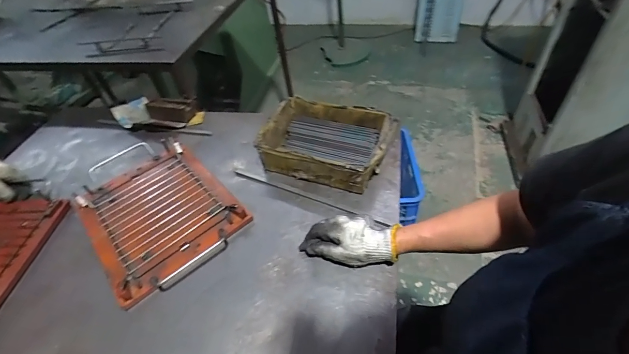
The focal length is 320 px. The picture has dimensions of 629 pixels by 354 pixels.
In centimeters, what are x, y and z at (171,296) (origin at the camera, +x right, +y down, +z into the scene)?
(-22.7, 19.0, 51.5)

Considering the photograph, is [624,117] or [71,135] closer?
[71,135]

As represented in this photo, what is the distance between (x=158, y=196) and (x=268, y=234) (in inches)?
10.24

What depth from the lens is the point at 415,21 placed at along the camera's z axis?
2.358 m

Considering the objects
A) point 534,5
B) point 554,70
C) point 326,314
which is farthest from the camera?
point 534,5

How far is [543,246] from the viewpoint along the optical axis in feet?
0.875

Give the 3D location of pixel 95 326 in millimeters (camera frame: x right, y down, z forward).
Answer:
(-330, 225, 489)

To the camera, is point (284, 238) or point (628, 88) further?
point (628, 88)

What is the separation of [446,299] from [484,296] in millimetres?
980

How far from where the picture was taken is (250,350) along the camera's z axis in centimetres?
45.8

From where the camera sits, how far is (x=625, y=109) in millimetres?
1071

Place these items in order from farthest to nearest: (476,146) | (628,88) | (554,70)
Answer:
(476,146) → (554,70) → (628,88)

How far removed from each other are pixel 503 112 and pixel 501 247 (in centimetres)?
164.9

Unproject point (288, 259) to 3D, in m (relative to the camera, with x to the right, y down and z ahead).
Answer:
(-0.044, 0.140, 0.552)

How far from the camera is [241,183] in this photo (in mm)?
668

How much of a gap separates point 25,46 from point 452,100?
1.942 m

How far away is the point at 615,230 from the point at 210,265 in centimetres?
51.8

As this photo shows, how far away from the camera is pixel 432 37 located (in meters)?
2.310

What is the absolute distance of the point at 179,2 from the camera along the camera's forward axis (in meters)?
1.061

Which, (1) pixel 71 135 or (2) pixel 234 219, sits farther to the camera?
(1) pixel 71 135

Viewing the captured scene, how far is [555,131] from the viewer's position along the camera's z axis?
1198 millimetres

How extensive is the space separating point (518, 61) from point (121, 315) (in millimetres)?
2647

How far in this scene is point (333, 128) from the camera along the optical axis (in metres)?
0.715
